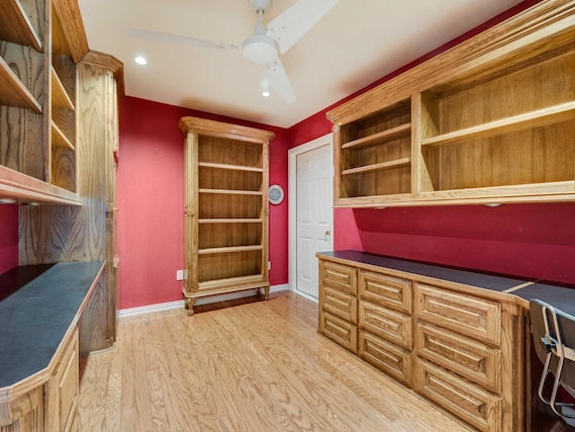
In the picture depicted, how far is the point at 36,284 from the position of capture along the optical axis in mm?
1459

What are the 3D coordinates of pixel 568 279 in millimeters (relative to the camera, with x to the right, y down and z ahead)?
(1663, 379, 1689)

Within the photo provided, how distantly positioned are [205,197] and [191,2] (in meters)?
2.24

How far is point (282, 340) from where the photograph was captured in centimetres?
262

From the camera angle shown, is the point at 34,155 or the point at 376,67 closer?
the point at 34,155

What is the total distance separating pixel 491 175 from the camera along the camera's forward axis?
1994 millimetres

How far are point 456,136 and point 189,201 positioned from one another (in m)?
2.72

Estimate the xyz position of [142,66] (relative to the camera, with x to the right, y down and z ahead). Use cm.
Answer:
(-137, -141, 247)

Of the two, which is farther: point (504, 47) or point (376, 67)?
point (376, 67)

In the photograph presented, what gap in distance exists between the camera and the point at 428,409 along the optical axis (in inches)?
69.6

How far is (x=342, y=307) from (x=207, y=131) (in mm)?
2521

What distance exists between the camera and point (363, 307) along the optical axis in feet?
7.50

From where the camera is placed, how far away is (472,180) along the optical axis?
82.1 inches

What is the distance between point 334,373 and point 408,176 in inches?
71.1

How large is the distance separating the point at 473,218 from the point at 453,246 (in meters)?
0.27

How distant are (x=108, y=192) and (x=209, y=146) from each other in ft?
5.30

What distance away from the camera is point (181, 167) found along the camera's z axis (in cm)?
344

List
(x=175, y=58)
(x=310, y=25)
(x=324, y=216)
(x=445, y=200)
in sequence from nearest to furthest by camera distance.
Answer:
(x=310, y=25), (x=445, y=200), (x=175, y=58), (x=324, y=216)

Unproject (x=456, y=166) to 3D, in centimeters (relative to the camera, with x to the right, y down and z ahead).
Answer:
(131, -39, 218)

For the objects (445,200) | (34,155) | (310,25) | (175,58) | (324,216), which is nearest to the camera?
(34,155)

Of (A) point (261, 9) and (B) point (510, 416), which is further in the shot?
(A) point (261, 9)

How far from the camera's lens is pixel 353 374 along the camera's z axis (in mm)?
2109

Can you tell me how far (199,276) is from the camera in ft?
11.7
